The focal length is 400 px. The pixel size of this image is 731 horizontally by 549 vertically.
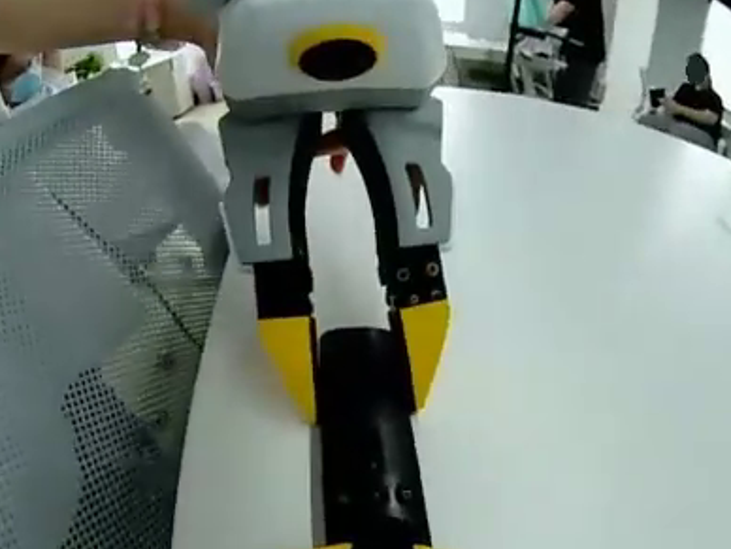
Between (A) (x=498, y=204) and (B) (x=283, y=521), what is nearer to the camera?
(B) (x=283, y=521)

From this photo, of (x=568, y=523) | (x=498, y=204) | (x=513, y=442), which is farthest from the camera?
(x=498, y=204)

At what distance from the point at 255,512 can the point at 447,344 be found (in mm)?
124

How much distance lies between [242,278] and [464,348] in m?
0.141

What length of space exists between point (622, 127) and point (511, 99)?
9.78 inches

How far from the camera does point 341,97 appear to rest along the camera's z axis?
128mm

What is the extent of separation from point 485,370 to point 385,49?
0.150 m

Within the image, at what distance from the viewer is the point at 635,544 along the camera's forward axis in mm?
110

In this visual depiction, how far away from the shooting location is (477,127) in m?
0.504

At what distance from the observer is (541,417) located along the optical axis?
16.4 cm

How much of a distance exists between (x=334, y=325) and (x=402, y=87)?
0.427ft

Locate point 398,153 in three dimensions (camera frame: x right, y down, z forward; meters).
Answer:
(0.013, -0.049, 0.154)

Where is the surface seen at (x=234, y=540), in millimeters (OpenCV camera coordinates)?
(-52, 99, 121)

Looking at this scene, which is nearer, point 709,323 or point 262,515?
point 262,515

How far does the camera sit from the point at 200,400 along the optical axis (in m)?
0.173

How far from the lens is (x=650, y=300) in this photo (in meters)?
0.232

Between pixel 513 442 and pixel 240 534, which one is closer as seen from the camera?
pixel 240 534

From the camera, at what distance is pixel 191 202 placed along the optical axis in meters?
0.264

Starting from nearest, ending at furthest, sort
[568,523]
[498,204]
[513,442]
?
[568,523] → [513,442] → [498,204]

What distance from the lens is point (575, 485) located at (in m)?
0.136

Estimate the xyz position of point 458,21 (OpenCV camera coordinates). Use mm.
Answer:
(885, -2607, 3358)

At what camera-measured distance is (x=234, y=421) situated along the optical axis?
164mm

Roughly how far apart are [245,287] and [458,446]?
0.154 meters
